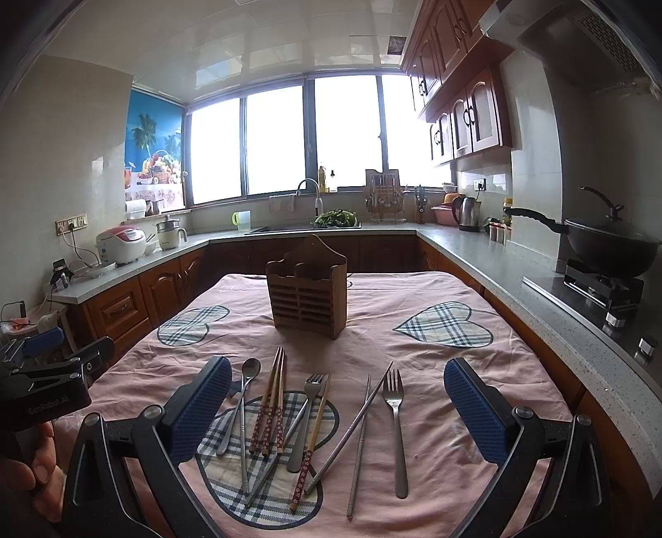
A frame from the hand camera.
[request] quick one: in the image, would the wooden holder at x=307, y=291 go down or up to get to the cloth at x=435, y=414?
[reply] down
[request] In this image, would the cloth at x=435, y=414 be right or left of the wooden holder at x=307, y=291?
[reply] right
[request] What is the depth of the wooden holder at x=307, y=291 relative to the cloth at x=435, y=414, as seen from the camera: farther or closer?
[reply] farther
[request] Is the gripper opening of 38cm too narrow to fit around the wooden holder at x=307, y=291?
[reply] no
